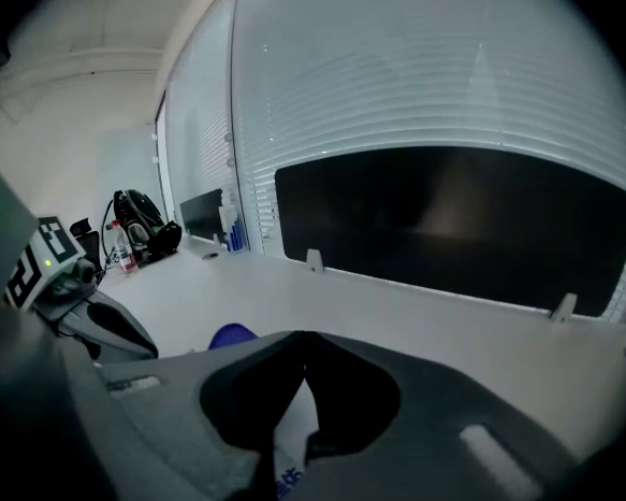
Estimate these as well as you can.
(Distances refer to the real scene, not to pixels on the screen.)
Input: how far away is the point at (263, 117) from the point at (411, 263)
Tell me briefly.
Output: Just about 19.9 inches.
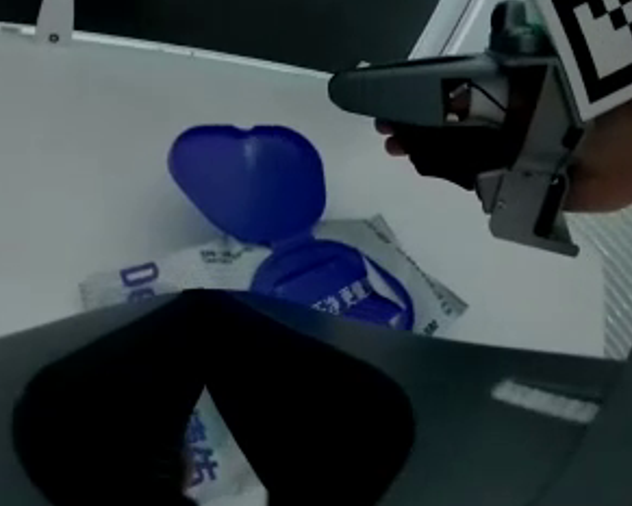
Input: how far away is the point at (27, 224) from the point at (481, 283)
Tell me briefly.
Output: Just about 15.6 inches.
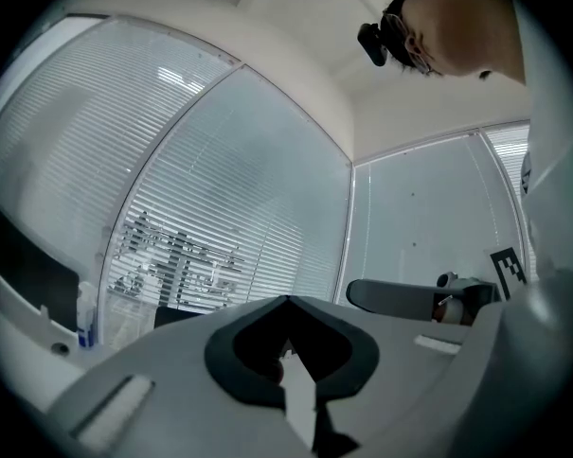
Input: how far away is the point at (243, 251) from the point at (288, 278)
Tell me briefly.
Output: Just about 10.9 inches.
